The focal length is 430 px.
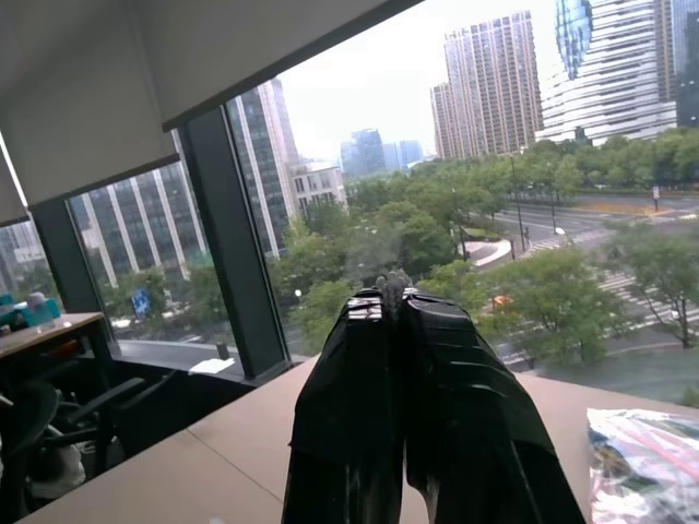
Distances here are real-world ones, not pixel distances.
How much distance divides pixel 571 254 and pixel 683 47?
353 mm

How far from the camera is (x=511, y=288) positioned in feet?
2.889

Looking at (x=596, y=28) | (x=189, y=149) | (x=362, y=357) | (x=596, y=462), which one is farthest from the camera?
(x=189, y=149)

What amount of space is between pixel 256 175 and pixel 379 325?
1131mm

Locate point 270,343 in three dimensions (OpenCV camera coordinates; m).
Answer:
(-0.218, 0.234, 1.269)

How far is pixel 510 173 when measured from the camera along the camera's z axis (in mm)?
817

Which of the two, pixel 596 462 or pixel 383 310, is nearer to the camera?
pixel 383 310

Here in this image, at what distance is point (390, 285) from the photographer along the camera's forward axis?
3.79 inches

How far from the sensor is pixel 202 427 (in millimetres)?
725

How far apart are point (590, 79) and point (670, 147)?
0.526ft

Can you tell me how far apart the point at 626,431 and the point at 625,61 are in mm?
542

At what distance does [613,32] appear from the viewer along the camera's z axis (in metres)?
0.651

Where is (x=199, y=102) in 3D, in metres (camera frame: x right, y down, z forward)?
(-0.291, -0.323, 0.863)

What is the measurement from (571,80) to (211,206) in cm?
82.8

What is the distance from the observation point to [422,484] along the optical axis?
0.069 meters

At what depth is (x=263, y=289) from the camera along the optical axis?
4.073ft

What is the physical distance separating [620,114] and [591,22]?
14.8 cm

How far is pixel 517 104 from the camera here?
2.524 ft

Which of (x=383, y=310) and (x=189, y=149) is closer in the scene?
(x=383, y=310)

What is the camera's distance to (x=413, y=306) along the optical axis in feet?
0.272

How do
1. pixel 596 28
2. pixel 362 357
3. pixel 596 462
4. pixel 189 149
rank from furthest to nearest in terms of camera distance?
pixel 189 149
pixel 596 28
pixel 596 462
pixel 362 357

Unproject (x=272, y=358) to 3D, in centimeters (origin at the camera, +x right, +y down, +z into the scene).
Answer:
(-21.2, 28.0, 127.3)

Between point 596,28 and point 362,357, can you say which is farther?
point 596,28
